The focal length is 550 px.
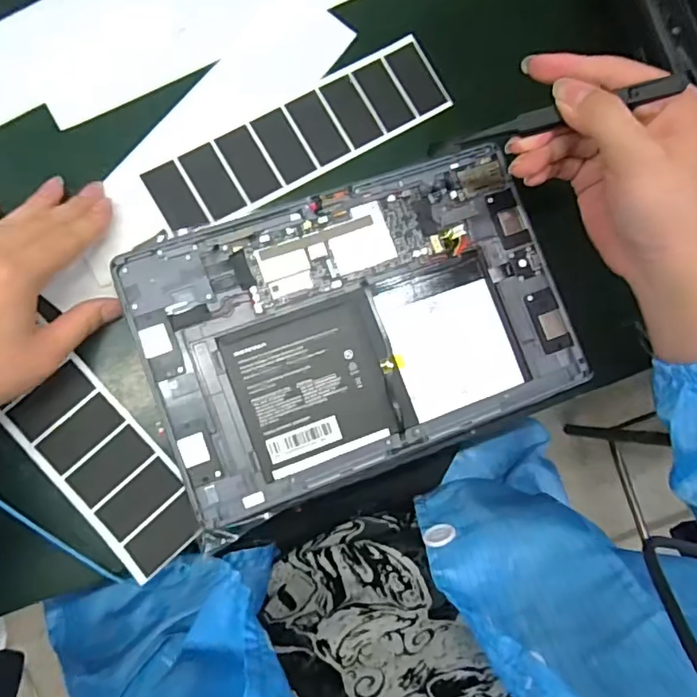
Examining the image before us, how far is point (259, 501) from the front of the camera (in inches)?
12.67

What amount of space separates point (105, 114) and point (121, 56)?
0.129 feet

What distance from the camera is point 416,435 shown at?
0.336 meters

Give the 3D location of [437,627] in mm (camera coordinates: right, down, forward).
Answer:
(49, 154, 305)

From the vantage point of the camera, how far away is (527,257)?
1.181 feet

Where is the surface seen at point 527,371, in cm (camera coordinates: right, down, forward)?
(11.3, 1.5, 34.9)

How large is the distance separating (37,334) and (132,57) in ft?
0.643

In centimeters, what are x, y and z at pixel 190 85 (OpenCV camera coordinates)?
(-10.6, -17.6, 36.9)

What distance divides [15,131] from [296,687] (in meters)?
0.373

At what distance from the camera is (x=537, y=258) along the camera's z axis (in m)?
0.360

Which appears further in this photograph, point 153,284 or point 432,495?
point 432,495

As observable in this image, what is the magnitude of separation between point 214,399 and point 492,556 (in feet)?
0.597

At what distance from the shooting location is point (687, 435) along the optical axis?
0.314 m

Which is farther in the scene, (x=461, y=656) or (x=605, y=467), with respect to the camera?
(x=605, y=467)

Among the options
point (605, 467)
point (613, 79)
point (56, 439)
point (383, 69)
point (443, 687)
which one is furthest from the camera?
point (605, 467)

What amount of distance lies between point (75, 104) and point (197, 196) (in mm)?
97

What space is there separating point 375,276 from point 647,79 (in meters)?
0.176

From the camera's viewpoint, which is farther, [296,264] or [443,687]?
[296,264]

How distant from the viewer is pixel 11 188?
34.8 cm

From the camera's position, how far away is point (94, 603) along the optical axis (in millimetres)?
497

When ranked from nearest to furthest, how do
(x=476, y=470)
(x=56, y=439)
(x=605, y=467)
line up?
(x=56, y=439) < (x=476, y=470) < (x=605, y=467)

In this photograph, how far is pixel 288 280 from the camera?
0.337 metres

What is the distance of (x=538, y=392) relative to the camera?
352 millimetres
